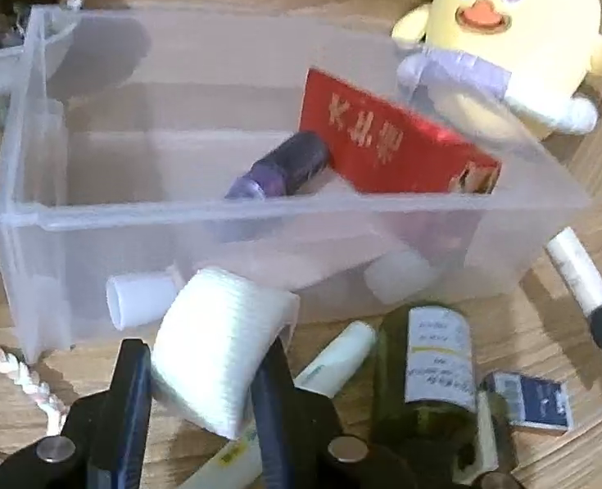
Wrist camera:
how far is the spot at [228, 153] from the spot at [554, 195] in real life
I need it in mm. Digits only. 188
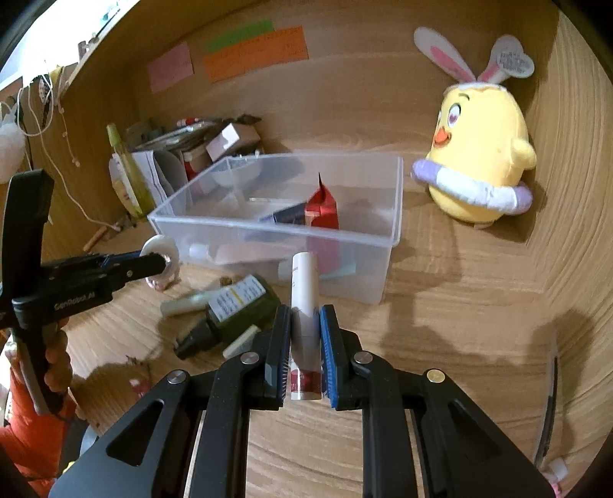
how far is the spot at [289, 227] from the spot at [446, 195] in real life
I need it in mm. Digits only. 182
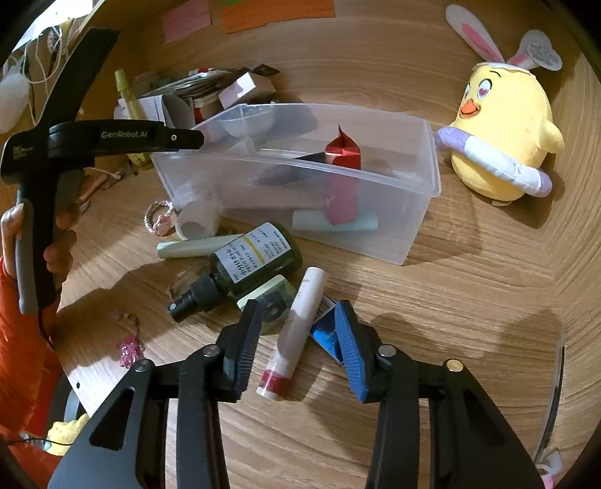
how far is the spot at [335, 171] from the spot at [162, 347] in real life
I need it in mm. Digits only. 170
